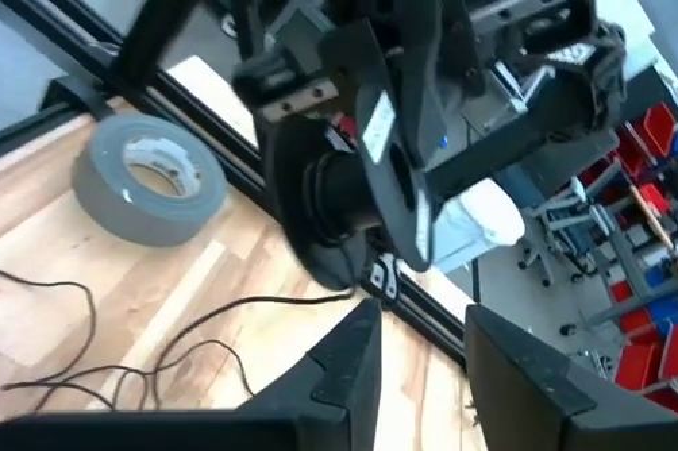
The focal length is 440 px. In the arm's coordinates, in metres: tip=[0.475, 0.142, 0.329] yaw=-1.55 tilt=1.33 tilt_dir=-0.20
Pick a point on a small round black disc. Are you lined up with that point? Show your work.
Small round black disc: pixel (396, 149)
Going straight down, the gripper lands: below the image
Gap right in the image ≈ -0.008 m
Gap up in the image ≈ 0.082 m
Image right, in the arm's axes = (cos(yaw), sin(yaw)) = (cos(-1.55), sin(-1.55)) = (0.021, -1.000)
Image up, in the arm's axes = (-sin(yaw), cos(yaw)) = (1.000, 0.021)
Move = gap right × image right + gap up × image up = -0.008 × (0.021, -1.000) + 0.082 × (1.000, 0.021) = (0.082, 0.010) m
Goal = tip + move = (0.475, 0.142) + (0.082, 0.010) = (0.557, 0.152) m
Length of the move = √(0.082² + 0.010²) = 0.083 m
Lined up (within 0.02 m)? 0.083 ≥ 0.02, so no
